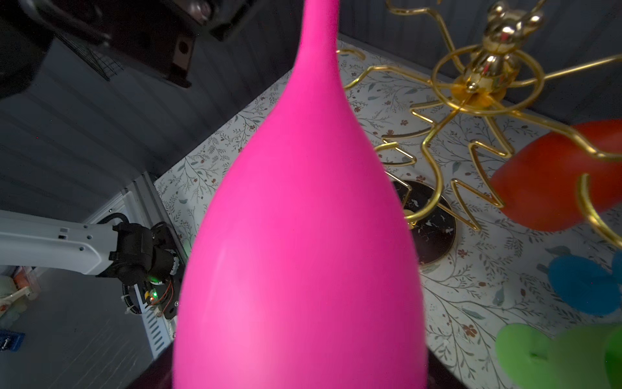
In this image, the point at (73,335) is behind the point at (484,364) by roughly 173 millimeters.
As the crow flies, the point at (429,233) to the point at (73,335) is 756 millimeters.
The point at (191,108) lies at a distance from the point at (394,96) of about 559 millimeters.
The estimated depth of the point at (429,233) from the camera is 372 millimeters.
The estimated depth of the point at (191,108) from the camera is 632 millimeters.
